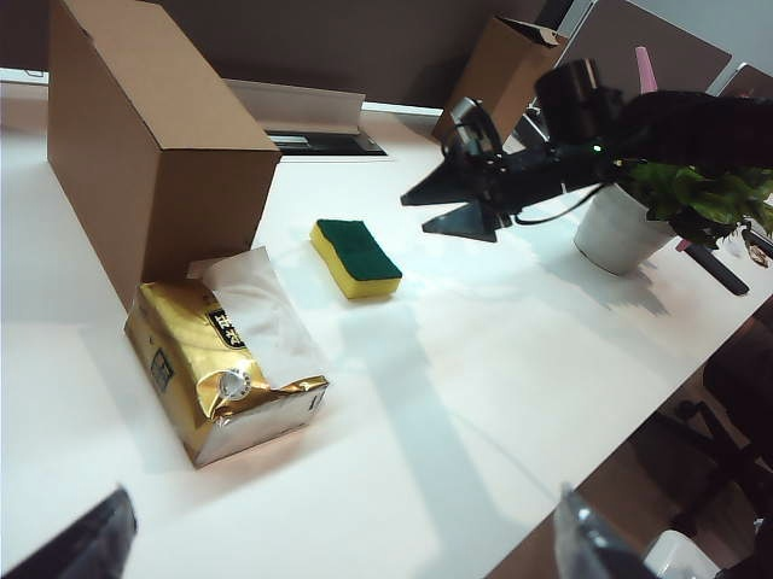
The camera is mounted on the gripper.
The depth of the sponge is 60.5 centimeters.
The span of the sponge along its longest direction is 10.9 centimeters.
A string stretched from the brown cardboard box at (x=162, y=162) to the sponge at (x=364, y=272) would measure 27.7 centimeters.
